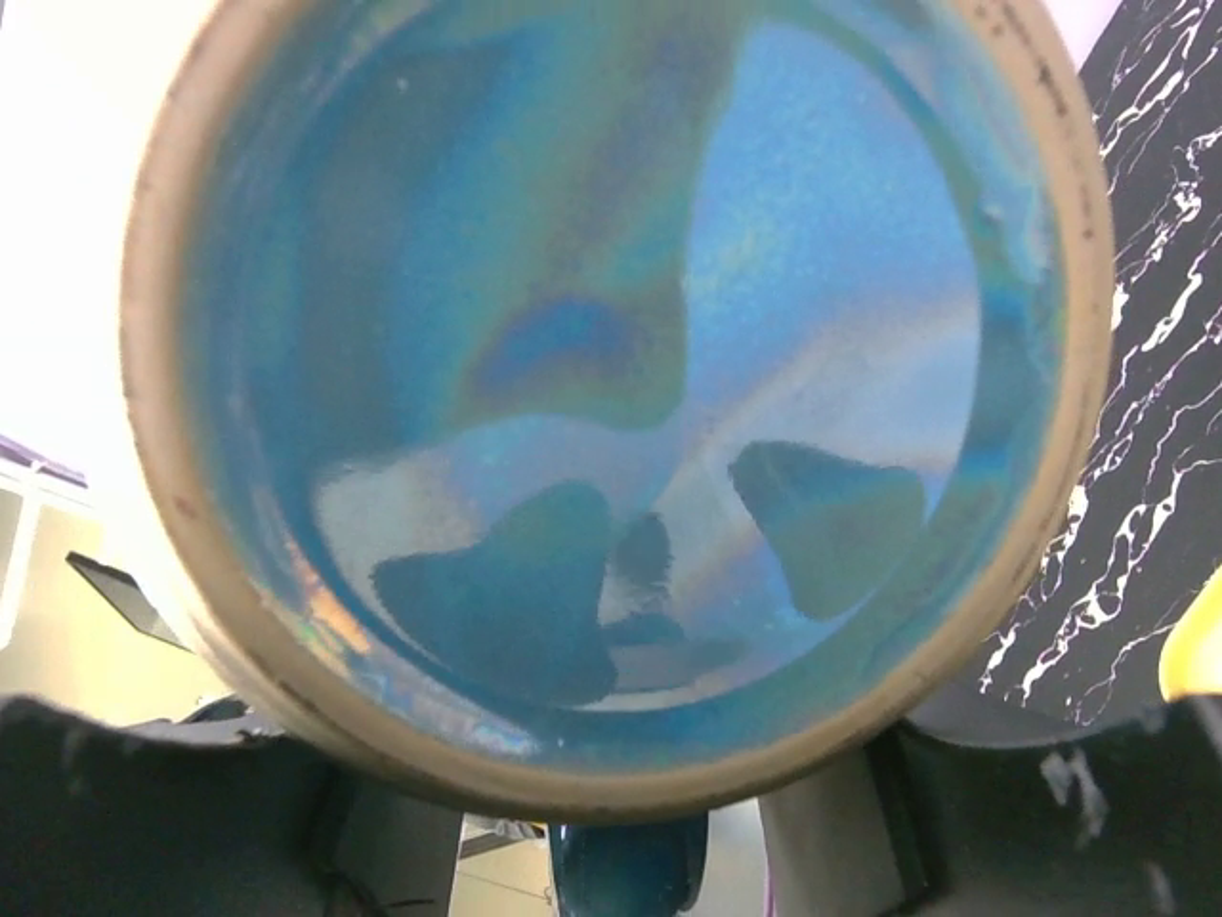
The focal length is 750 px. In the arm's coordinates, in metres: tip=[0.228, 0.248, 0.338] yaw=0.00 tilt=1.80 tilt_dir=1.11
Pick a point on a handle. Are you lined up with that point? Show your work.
Handle: pixel (631, 875)
Spot straight below the gripper: right of the picture
Gap right in the picture ≈ -0.009 m
Gap up in the picture ≈ -0.063 m
Picture right, in the arm's axes = (cos(yaw), sin(yaw)) = (cos(0.00), sin(0.00)) = (1.000, 0.000)
Picture up, in the arm's axes = (-sin(yaw), cos(yaw)) = (0.000, 1.000)
Move = gap right × picture right + gap up × picture up = -0.009 × (1.000, 0.000) + (-0.063) × (0.000, 1.000) = (-0.009, -0.063) m
Goal = tip + move = (0.228, 0.248) + (-0.009, -0.063) = (0.219, 0.185) m
Length of the move = √((-0.009)² + (-0.063)²) = 0.064 m
Lined up (within 0.02 m)? 0.064 ≥ 0.02, so no
